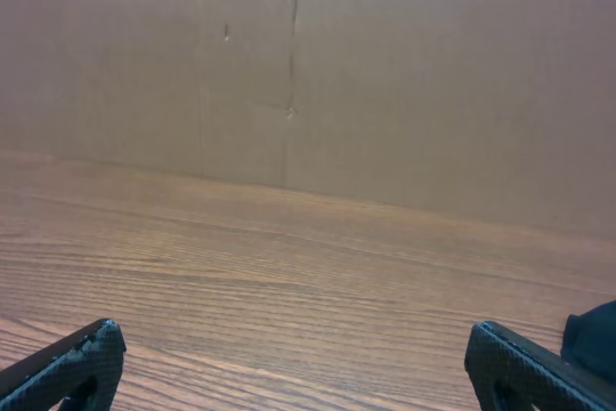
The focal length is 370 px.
Left or right of the claw is the dark fabric @ 613,336?
Answer: Right
Would a 26 cm advance of the TCP along its approach vector fall short of the dark fabric @ 613,336? Write 1 for yes and 0 for no.
Answer: 0
